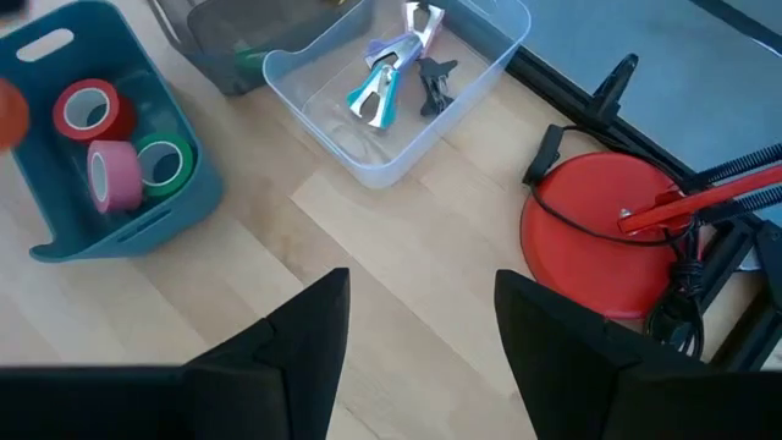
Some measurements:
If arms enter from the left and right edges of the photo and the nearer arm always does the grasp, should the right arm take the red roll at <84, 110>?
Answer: No
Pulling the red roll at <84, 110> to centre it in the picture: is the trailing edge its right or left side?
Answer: Left
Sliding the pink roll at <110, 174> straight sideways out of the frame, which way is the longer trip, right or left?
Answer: Right
